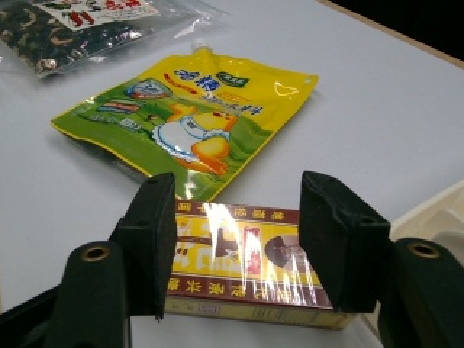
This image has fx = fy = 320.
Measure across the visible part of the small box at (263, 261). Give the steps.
Actual size ≈ 6.1 cm
Edge pixels: (258, 320), (269, 207)
Size in pixels = √((269 − 258)² + (320 − 207)²) = 114 px
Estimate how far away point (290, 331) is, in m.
0.162
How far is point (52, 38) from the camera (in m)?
0.323
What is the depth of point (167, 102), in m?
0.257
